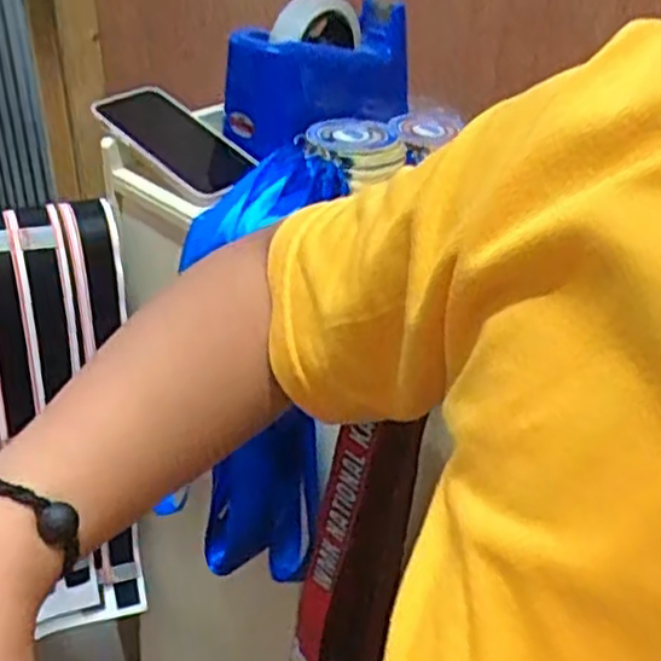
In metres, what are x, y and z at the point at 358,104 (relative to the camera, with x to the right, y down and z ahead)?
(0.026, -0.216, 0.811)

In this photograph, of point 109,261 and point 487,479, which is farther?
point 109,261

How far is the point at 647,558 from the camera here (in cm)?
18.8

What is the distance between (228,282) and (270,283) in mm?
24

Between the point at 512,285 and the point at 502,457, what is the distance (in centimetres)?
4.8

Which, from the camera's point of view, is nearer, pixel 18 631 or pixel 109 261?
pixel 18 631

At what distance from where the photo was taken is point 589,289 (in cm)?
21.7

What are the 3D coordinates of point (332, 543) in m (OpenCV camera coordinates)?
(0.002, 0.132, 0.516)

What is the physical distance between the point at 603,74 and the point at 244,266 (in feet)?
0.692

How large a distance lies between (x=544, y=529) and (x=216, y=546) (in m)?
0.497

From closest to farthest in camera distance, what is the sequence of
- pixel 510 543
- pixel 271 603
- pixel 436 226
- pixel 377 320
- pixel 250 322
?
pixel 510 543 < pixel 436 226 < pixel 377 320 < pixel 250 322 < pixel 271 603

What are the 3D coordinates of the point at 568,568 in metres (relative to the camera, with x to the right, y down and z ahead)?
(0.057, 0.057, 0.201)

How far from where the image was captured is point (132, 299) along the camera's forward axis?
2.574 feet

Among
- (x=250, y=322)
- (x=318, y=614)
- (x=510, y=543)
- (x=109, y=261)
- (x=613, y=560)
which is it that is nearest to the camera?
(x=613, y=560)

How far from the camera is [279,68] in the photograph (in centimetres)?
70.6

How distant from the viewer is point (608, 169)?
0.223 meters

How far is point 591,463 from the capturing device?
0.673ft

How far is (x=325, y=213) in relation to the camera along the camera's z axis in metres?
0.385

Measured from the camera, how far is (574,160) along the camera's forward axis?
0.758 ft

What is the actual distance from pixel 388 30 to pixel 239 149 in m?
0.205

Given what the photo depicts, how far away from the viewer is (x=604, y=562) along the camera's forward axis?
0.195 m

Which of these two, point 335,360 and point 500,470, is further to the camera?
point 335,360
